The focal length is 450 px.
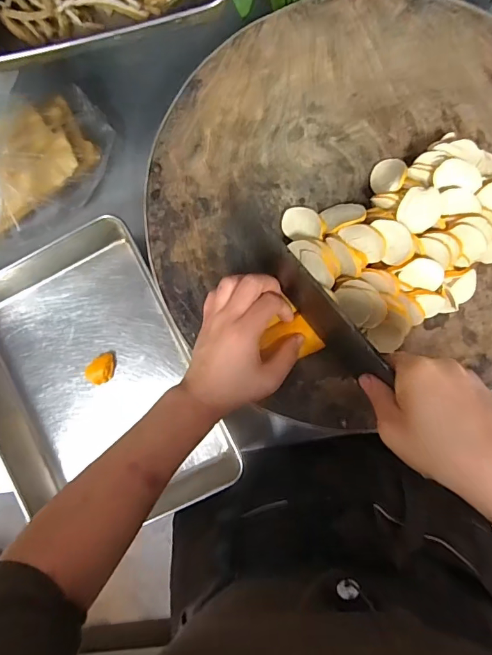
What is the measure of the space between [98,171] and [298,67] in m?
0.27

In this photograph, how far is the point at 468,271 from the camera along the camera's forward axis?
454mm

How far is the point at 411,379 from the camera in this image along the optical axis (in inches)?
12.96

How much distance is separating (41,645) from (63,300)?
1.294 ft

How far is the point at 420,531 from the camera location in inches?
16.84

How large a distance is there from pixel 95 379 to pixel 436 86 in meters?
0.52

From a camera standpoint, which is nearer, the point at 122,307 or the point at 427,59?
the point at 427,59

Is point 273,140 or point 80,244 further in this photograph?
point 80,244

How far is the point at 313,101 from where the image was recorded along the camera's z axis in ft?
1.56

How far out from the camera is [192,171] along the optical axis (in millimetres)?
488

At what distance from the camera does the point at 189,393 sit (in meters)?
0.42

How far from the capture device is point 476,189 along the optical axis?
1.413ft

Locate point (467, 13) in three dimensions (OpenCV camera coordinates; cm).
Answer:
(23.1, -32.9, 46.5)

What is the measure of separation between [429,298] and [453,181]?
0.11 meters

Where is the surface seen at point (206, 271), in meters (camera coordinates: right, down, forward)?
(-0.044, -0.063, 0.490)

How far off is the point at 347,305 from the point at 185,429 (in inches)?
7.73

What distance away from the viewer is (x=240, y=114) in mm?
479

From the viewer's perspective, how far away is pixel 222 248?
489mm

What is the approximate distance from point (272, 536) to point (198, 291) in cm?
25.2

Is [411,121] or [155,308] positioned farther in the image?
[155,308]

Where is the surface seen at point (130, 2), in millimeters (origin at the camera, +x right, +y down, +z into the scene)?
(-114, -320, 419)
